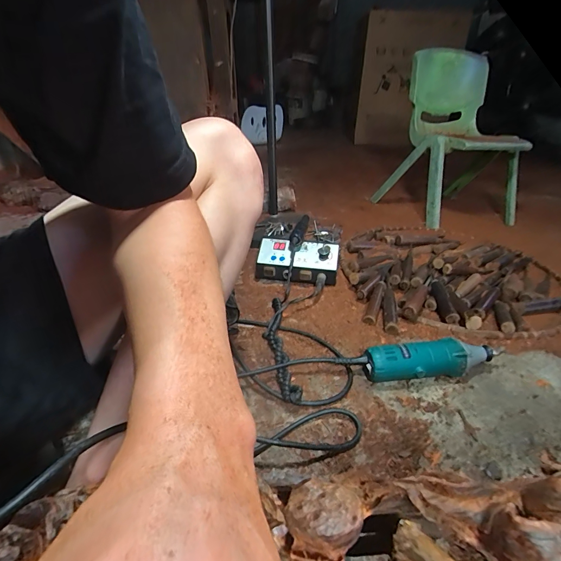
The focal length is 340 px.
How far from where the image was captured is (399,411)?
0.470 m

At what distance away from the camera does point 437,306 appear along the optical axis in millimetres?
660

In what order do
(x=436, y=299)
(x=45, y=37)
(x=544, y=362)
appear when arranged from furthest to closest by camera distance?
(x=436, y=299) → (x=544, y=362) → (x=45, y=37)

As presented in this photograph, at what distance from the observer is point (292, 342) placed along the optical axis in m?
0.605

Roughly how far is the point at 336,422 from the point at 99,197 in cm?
38.0

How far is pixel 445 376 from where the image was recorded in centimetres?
53.2

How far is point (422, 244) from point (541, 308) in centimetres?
32.8

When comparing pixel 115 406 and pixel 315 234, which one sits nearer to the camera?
pixel 115 406

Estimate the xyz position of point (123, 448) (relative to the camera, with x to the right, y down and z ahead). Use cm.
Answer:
(-6.0, 6.4, 13.1)

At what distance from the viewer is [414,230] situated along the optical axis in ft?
3.496

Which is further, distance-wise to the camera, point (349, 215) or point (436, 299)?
point (349, 215)

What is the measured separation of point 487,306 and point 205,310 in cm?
67.1

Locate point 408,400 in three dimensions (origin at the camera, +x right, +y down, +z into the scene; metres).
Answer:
(0.181, 0.170, 0.483)

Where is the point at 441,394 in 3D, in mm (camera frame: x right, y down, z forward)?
(234, 166, 498)

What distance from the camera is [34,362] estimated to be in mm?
304

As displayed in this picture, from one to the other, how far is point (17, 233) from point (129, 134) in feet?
0.640

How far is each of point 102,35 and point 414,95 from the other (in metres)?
1.196

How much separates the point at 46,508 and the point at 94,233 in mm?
233

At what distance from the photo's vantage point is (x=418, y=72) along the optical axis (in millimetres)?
1121

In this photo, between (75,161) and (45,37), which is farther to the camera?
(75,161)

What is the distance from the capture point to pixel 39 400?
12.32 inches

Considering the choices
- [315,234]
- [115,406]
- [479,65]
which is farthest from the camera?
[479,65]

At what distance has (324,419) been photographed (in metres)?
0.454
